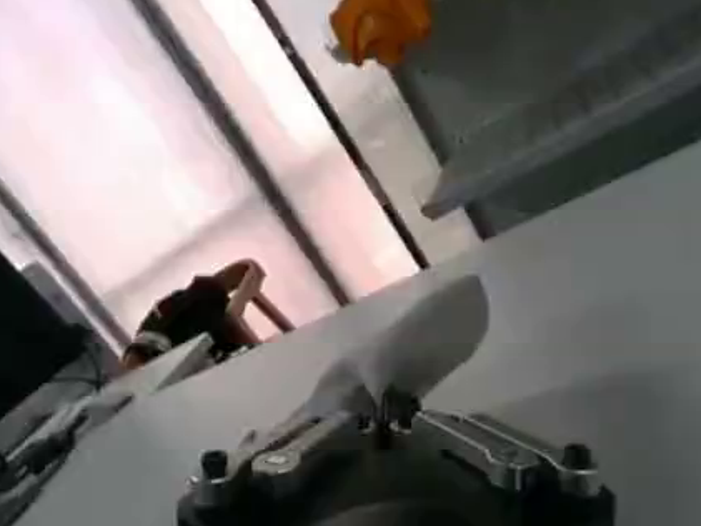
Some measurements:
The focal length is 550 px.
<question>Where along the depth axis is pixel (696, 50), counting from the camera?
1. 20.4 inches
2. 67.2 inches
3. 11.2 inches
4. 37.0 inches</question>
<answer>4</answer>
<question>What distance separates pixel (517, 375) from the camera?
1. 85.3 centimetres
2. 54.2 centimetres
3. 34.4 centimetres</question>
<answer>3</answer>
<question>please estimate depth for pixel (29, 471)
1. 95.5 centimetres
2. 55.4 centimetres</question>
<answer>1</answer>
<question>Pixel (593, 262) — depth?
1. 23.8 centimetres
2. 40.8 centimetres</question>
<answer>2</answer>
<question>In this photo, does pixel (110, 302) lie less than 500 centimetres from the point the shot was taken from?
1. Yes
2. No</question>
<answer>1</answer>
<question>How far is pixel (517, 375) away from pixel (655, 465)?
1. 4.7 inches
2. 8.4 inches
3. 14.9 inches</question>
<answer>1</answer>
